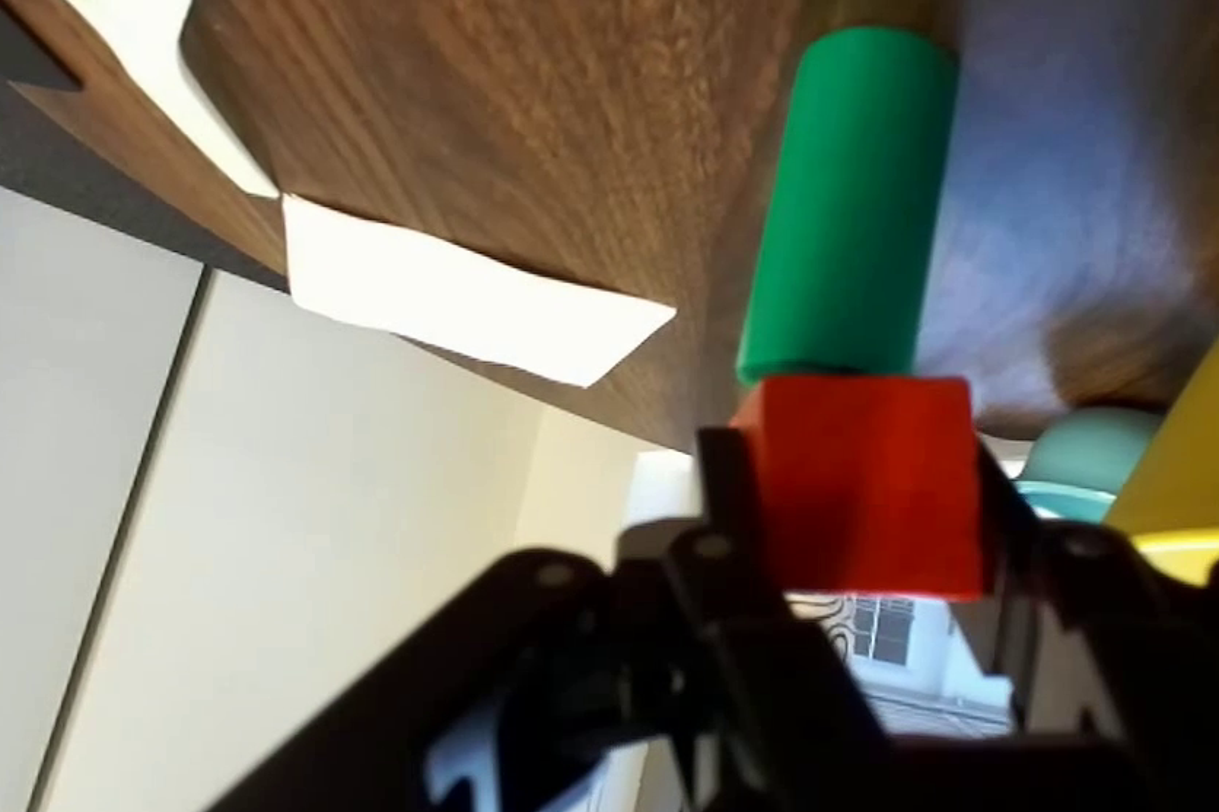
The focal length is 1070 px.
Q1. I'm trying to figure out if the green cylinder or the orange block is closer to the camera. Which?
A) the green cylinder
B) the orange block
A1. B

